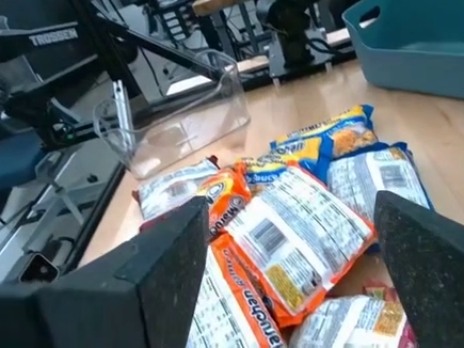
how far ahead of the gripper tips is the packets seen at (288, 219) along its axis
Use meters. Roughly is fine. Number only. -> 0.18
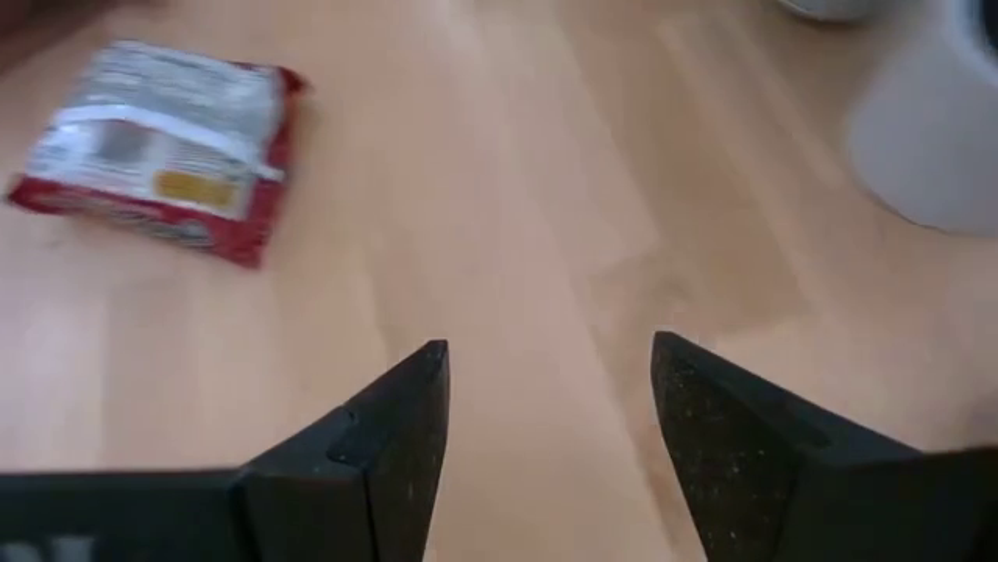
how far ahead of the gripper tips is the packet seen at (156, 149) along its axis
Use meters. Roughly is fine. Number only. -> 0.16
